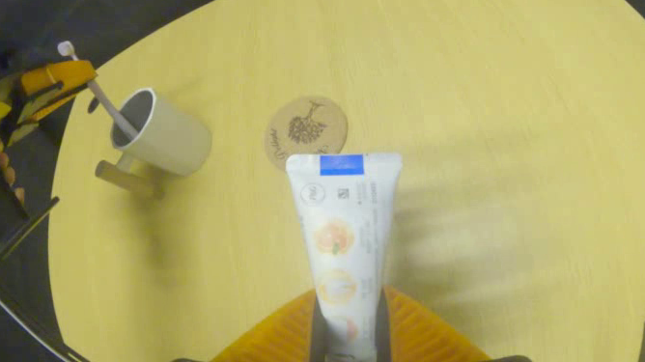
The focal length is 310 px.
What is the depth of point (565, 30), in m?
0.284
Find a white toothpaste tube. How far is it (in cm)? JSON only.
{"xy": [344, 185], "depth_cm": 10.3}
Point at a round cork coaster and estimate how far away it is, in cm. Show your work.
Position in the image: (305, 130)
Opposite edges: (263, 143), (345, 116)
Size in the image = sqrt((345 - 263)**2 + (143 - 116)**2) = 86 px
True size ~ 9.8 cm
Depth = focal length * true size / size in the image = 310 * 9.8 / 86 = 35.3 cm
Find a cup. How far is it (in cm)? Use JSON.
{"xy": [173, 140], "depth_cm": 30.3}
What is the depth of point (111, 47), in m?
0.582
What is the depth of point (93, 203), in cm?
39.5
